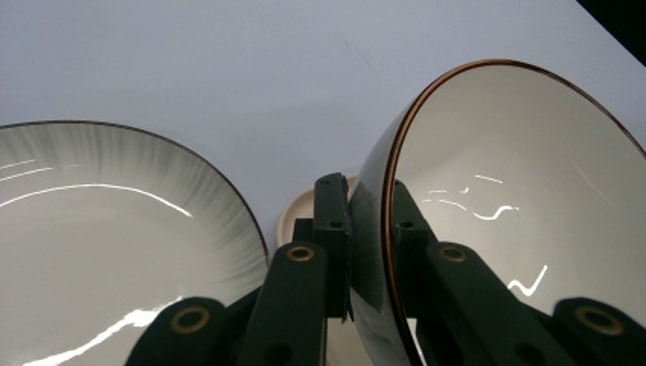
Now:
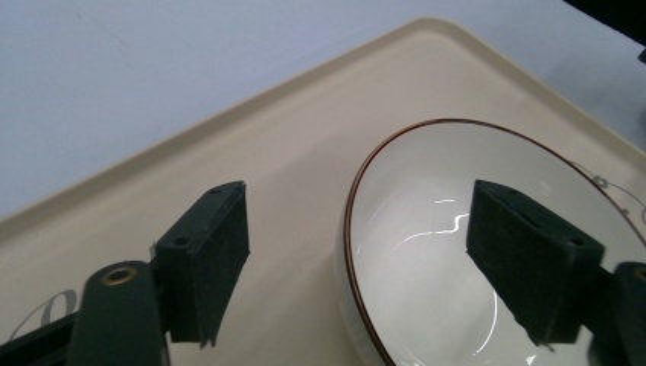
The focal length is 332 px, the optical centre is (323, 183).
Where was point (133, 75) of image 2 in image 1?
[384, 97]
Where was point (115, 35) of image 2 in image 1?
[370, 64]
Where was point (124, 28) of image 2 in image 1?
[375, 60]
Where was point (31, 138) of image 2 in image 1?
[330, 126]
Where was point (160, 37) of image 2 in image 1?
[398, 73]
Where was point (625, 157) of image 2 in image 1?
out of view
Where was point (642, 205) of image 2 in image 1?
out of view
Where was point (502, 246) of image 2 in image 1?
on the gripper
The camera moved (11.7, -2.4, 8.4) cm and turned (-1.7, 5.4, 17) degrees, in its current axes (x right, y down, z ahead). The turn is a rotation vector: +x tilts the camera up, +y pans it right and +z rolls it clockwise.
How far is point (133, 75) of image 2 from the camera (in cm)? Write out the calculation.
In image 1: (384, 97)
Lens distortion: small
Without the rotation = (384, 97) rotated by (1.7, -5.4, -17) degrees = (324, 78)
Parallax in x = 324 - 133 = 191 px
Pixels from centre = 324 - 323 = 1 px
Depth = (focal length * move right - pixels from centre * move ahead) / parallax = (332 * 11.7 - 1 * 8.4) / 191 = (3884.4 - 8.4) / 191 = 3876 / 191 = 20.3 cm
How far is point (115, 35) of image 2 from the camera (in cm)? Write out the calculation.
In image 1: (370, 64)
Lens distortion: small
Without the rotation = (370, 64) rotated by (1.7, -5.4, -17) degrees = (301, 49)
Parallax in x = 301 - 115 = 186 px
Pixels from centre = 301 - 323 = -22 px
Depth = (focal length * move right - pixels from centre * move ahead) / parallax = (332 * 11.7 - (-22) * 8.4) / 186 = (3884.4 - (-184.8)) / 186 = 4069.2 / 186 = 21.9 cm
